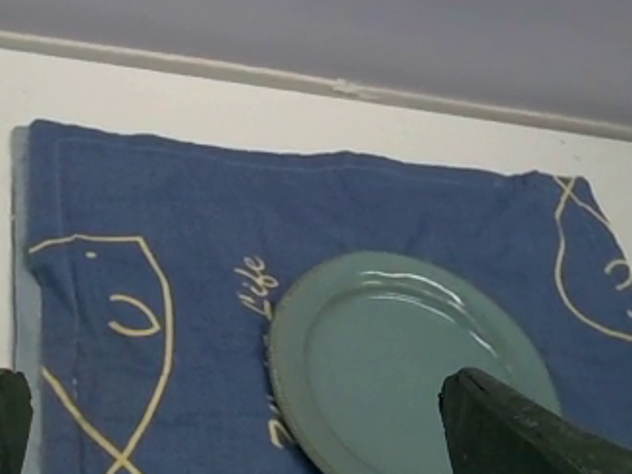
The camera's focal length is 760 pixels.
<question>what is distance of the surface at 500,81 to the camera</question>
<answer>81.6 centimeters.</answer>
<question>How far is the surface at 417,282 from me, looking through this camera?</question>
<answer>58.4 centimeters.</answer>
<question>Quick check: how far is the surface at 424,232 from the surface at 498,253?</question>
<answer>6.9 centimeters.</answer>
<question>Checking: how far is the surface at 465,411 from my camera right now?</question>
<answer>13.4 centimeters.</answer>
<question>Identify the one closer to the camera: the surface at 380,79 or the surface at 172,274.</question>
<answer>The surface at 172,274.</answer>
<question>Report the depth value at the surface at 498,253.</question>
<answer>65.1 centimeters.</answer>
